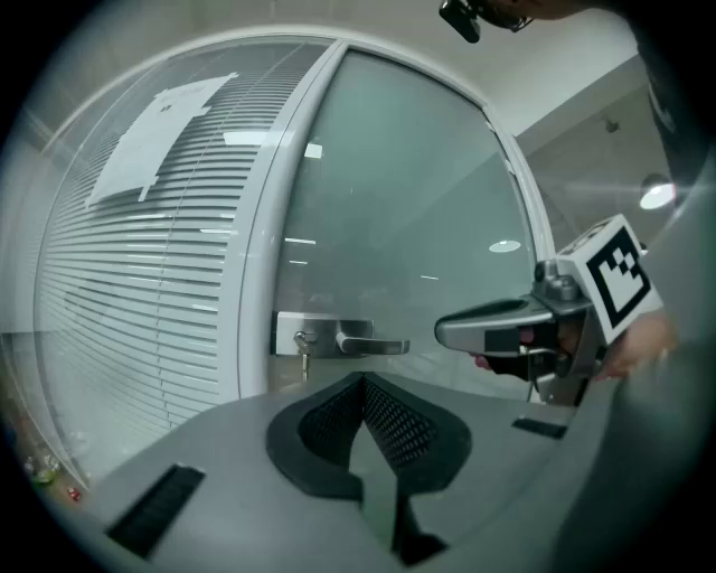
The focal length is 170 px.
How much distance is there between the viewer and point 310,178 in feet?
0.991

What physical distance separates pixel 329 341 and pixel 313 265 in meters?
0.138

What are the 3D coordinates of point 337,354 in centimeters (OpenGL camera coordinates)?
(-3.7, -11.1, -26.7)

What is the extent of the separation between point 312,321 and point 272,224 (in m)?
0.167

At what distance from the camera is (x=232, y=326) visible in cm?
19.5

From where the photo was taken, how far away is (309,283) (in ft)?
0.970

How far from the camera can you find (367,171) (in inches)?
13.79

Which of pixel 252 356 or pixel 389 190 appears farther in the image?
pixel 389 190

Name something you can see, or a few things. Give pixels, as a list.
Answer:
- handle [369,346]

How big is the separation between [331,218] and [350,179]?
10.9cm

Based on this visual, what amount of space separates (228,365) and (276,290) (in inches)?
5.51

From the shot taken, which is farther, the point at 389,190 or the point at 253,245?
the point at 389,190

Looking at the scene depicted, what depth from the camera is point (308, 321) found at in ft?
0.865

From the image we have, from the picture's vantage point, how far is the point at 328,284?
307 mm

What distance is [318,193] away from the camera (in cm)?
30.9

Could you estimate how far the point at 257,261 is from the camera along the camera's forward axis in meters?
0.218

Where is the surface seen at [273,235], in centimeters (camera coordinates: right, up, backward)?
(-13.3, 8.0, -23.7)
